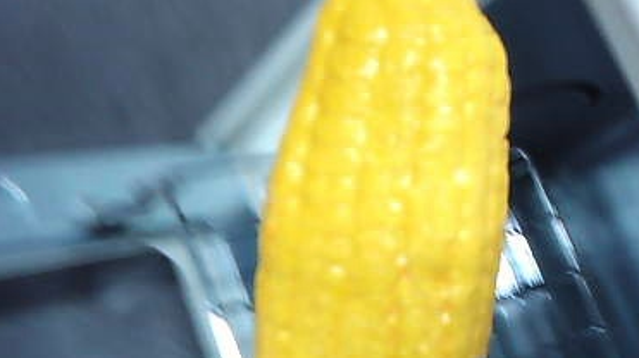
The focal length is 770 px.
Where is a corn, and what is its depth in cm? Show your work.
Location: (388, 202)
Edge pixels: (258, 307), (489, 333)
Size in the image = sqrt((489 - 258)**2 + (333 - 307)**2) = 232 px
Physical size ~ 3.5 cm
Depth = focal length * physical size / size in the image = 770 * 3.5 / 232 = 11.6 cm
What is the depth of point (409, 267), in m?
0.109
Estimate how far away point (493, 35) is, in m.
0.115
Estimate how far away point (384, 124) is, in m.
0.108
